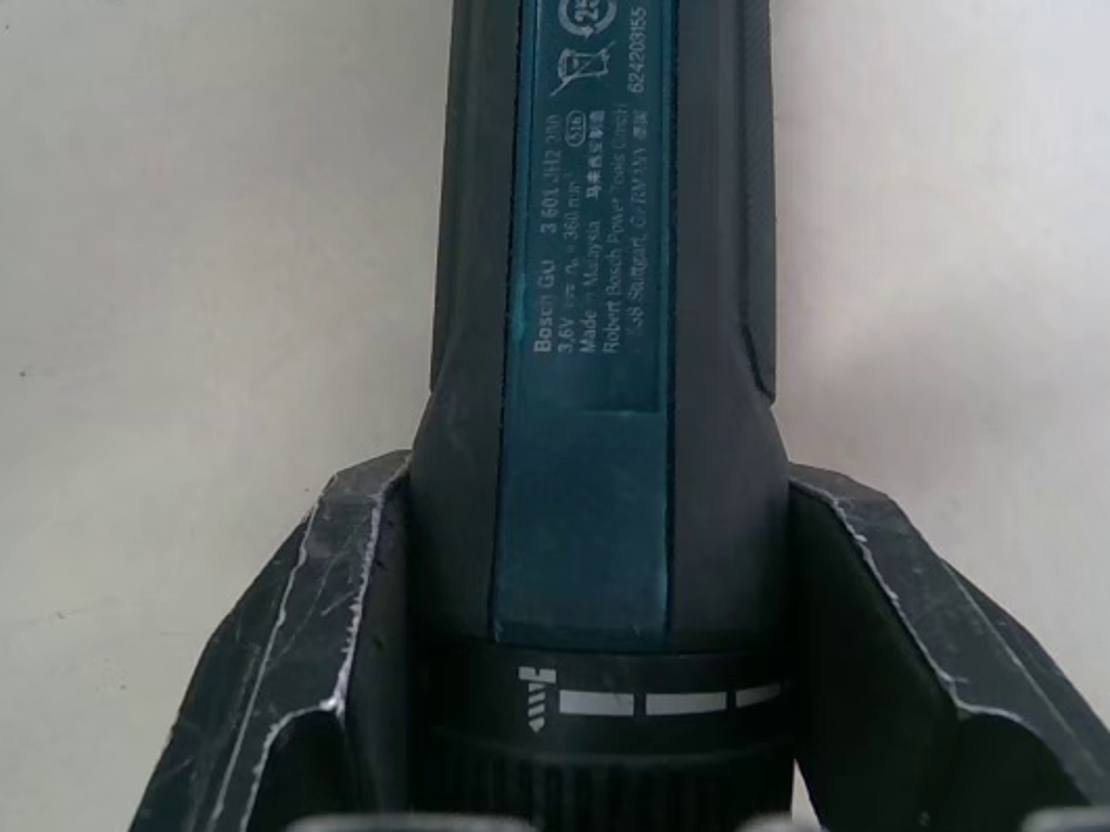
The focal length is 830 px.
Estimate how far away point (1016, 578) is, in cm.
10.0
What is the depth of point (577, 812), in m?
0.068
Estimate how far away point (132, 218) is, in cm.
10.9
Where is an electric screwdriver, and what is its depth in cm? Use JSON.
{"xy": [600, 473], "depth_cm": 7.2}
